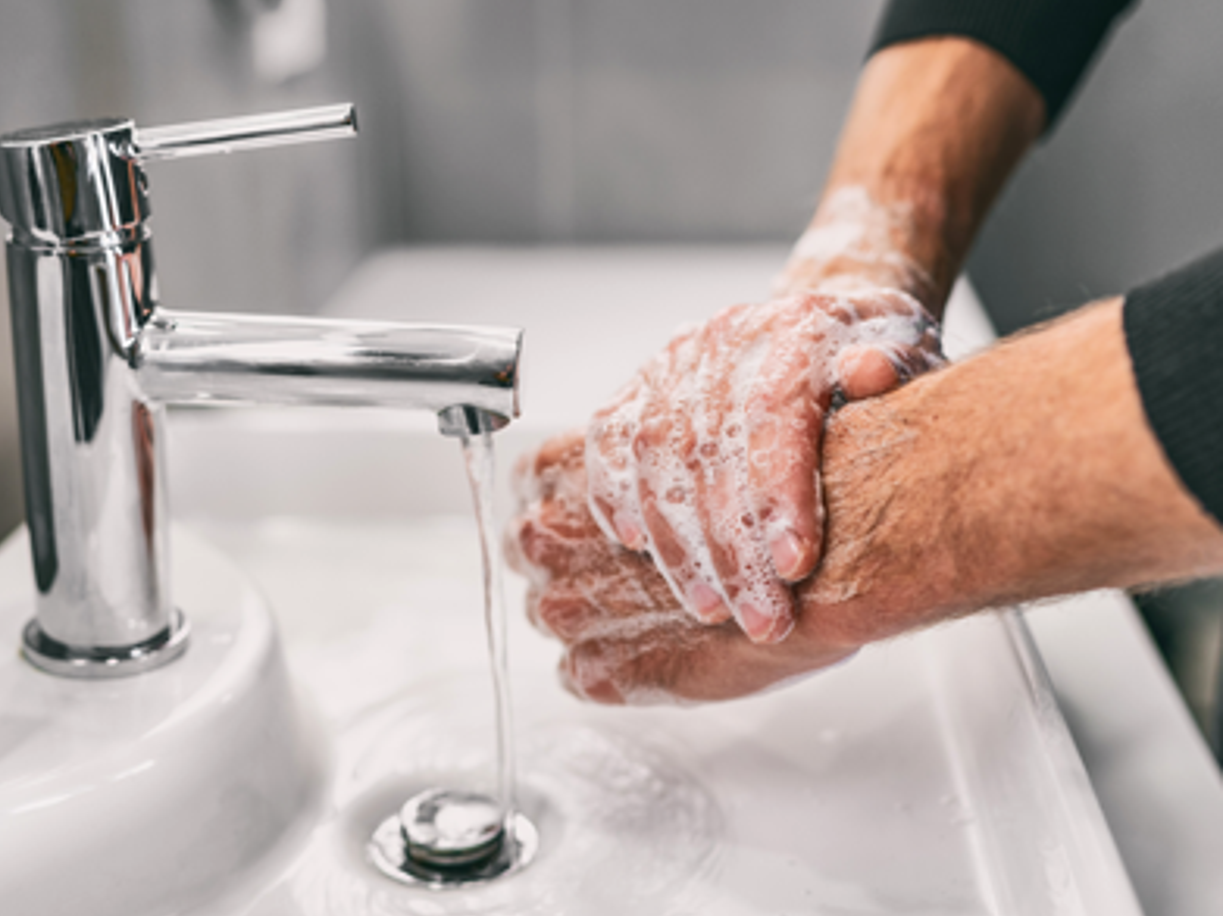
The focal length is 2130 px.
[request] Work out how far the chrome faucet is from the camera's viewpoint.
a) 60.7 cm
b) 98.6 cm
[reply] a
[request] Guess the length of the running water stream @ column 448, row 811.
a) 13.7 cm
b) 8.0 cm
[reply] a
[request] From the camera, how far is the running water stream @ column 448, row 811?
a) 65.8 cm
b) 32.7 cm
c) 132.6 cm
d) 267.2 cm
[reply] a
